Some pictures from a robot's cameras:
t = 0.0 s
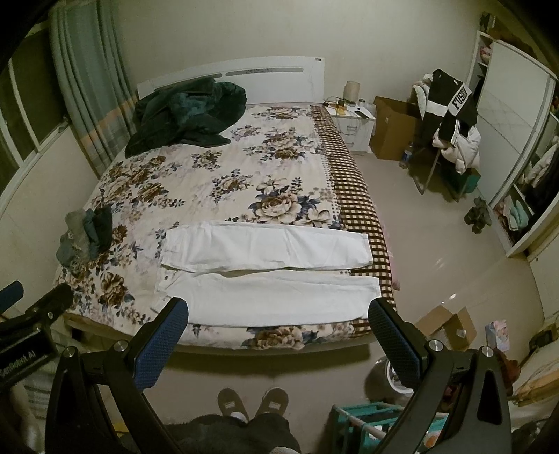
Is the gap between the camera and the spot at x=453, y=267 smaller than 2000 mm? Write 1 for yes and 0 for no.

1

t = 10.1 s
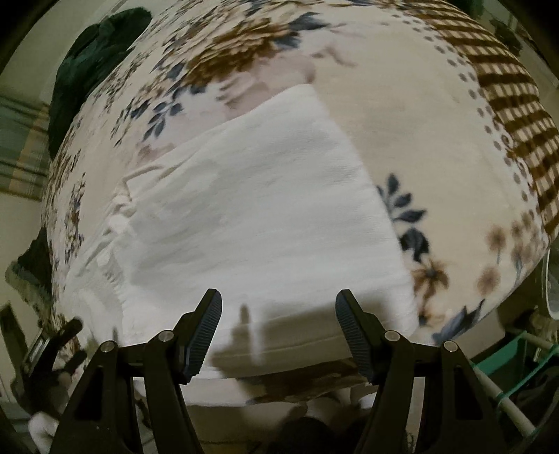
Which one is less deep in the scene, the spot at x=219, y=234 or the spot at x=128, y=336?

spot at x=219, y=234

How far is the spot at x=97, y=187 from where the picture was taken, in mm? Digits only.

298

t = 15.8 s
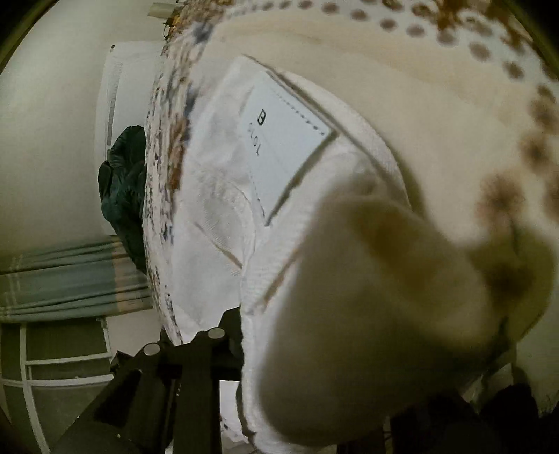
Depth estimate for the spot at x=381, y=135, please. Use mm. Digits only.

87

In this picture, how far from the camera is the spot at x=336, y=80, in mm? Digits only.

96

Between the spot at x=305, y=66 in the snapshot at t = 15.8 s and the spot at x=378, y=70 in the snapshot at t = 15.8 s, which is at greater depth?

spot at x=305, y=66 in the snapshot at t = 15.8 s

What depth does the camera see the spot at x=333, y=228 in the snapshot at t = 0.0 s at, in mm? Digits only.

862

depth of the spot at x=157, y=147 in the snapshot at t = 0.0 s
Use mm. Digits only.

1290

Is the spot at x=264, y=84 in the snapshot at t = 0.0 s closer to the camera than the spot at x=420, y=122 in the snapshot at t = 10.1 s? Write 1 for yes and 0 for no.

0

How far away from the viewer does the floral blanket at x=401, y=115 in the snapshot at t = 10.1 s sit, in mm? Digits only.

159

